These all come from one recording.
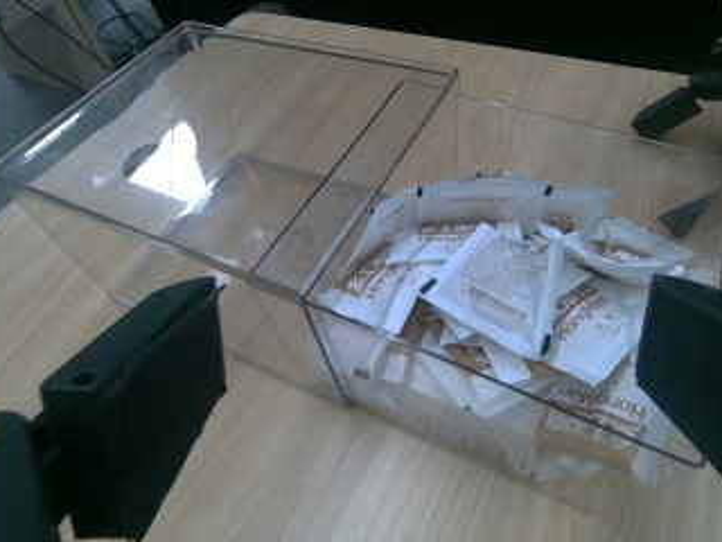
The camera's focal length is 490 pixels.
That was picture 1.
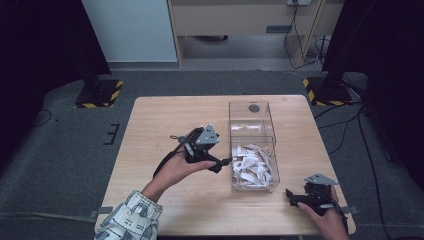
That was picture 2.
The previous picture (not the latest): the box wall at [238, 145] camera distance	15.8 inches.
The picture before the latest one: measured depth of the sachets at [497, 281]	8.5 inches.
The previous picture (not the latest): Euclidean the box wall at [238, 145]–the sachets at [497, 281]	10.6 inches.
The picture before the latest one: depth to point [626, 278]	8.3 inches.
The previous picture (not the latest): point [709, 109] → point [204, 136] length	15.2 inches.
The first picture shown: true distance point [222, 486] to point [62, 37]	63.2 inches.
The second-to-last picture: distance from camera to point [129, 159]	12.5 inches.
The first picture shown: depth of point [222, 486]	9.8 inches.
